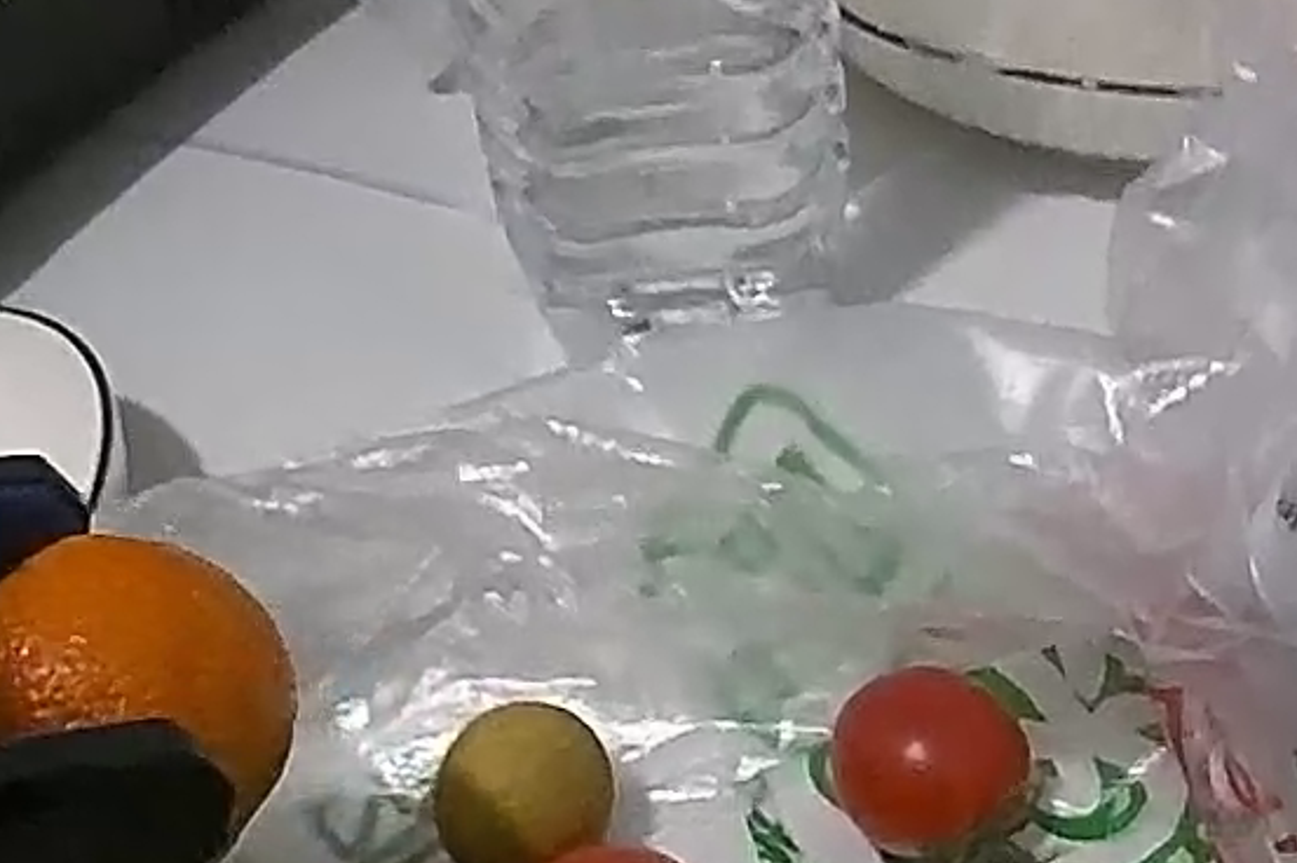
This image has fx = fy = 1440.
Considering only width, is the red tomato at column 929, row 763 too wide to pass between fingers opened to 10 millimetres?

Yes

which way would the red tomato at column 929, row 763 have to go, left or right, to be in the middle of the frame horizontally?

left

